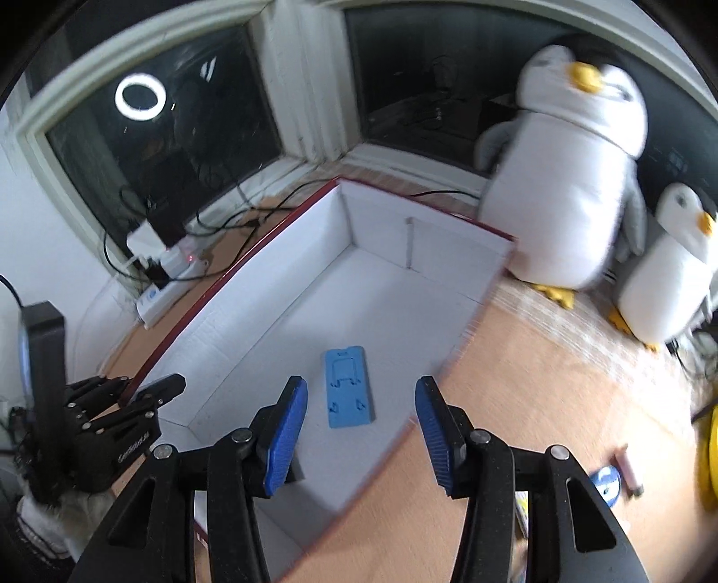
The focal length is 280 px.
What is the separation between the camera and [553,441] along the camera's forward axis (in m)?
0.20

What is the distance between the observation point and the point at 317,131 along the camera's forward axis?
44.3cm

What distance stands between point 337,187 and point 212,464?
27.3cm

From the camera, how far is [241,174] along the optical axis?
440mm

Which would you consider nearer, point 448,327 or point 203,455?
point 203,455

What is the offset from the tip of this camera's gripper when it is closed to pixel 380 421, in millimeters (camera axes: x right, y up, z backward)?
(17, -63, -104)

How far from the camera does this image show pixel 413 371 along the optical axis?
0.26 m

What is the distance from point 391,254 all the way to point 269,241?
14.2 centimetres

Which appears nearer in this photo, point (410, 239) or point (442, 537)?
point (442, 537)

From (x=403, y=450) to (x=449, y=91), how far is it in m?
0.86

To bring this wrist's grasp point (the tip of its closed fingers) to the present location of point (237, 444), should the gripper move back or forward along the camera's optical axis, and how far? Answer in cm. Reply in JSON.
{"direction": "back", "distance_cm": 5.8}

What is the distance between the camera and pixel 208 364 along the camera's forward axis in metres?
0.24

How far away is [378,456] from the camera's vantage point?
0.22m

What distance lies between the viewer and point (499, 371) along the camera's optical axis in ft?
0.80

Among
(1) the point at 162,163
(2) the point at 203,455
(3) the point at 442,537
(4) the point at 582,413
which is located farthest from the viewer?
(1) the point at 162,163

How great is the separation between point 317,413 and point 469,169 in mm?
423

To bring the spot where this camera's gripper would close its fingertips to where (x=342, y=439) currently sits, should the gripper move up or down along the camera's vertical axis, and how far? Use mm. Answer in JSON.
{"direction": "down", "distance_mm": 79}

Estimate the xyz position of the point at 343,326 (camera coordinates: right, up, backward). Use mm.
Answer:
(-18, -16, -290)

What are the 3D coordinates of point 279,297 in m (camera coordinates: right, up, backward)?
(-0.086, 0.015, -0.288)

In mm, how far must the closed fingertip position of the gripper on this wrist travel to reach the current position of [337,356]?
140

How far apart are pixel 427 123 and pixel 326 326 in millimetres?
578

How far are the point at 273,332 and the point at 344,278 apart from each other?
0.10 meters

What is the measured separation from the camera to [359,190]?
0.26 m

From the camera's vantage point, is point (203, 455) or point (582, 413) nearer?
point (203, 455)

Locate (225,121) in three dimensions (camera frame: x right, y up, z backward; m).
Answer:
(-0.228, 0.322, -0.348)

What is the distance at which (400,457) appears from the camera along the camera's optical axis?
21.5 cm

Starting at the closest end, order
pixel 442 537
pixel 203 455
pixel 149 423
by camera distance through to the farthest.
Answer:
pixel 203 455, pixel 149 423, pixel 442 537
